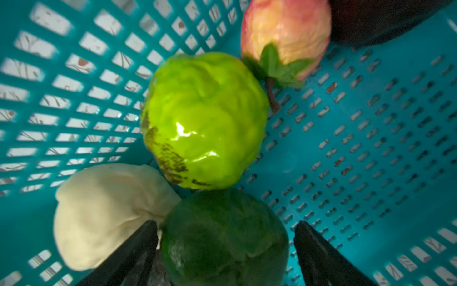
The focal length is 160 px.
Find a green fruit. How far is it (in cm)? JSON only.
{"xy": [205, 111], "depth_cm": 6.7}
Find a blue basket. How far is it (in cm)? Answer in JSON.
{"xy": [353, 168], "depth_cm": 12.6}
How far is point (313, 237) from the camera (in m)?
0.08
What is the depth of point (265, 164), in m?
0.14
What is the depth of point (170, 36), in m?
0.09
